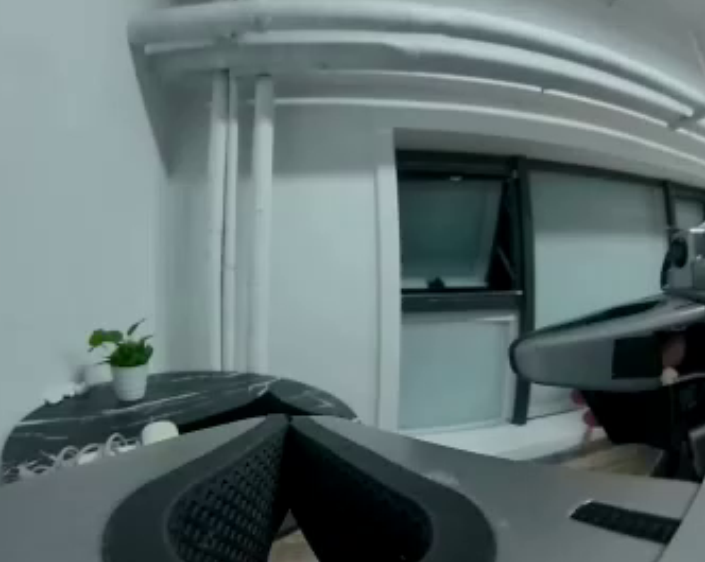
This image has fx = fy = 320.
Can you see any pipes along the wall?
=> Yes, white ones.
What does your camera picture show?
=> It shows a pale room corner with a dark marble-patterned table, white pipes, dark-framed windows, and a grey and black gripper in the foreground.
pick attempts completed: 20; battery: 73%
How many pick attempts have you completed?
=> 20 pick attempts.
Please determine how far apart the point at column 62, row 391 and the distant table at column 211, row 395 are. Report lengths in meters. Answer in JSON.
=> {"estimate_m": 0.4}
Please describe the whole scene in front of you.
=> A dark marble-patterned table stands by a white wall, holding a small potted plant and some white cables. White pipes run up the wall and across the top, next to dark-framed frosted windows, one of which is tilted open. Grey and black gripper parts fill the foreground, and another grey device with a hand near it is on the right.
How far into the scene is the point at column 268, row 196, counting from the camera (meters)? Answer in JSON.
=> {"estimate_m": 1.2}
